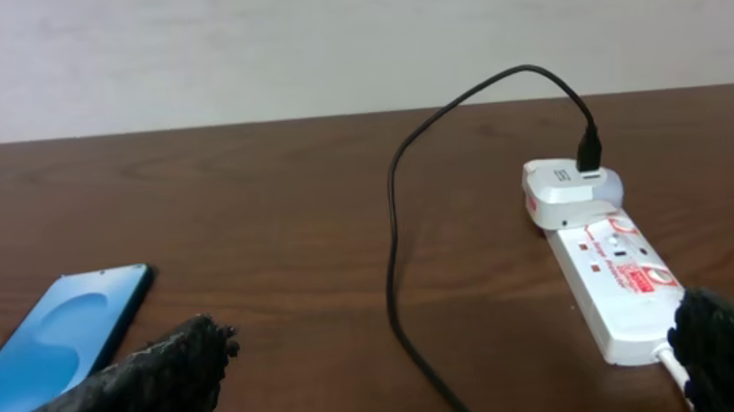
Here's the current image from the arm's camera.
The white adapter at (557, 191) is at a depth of 13.5 inches.
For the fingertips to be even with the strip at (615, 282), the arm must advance 6.8 inches.
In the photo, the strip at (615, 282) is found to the right of the gripper.
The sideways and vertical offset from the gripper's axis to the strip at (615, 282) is 4.7 inches right and 4.6 inches down.
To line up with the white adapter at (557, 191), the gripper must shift right.
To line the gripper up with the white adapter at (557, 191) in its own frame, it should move 3.7 inches right and 3.2 inches down.
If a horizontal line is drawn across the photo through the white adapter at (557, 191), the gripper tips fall below it.
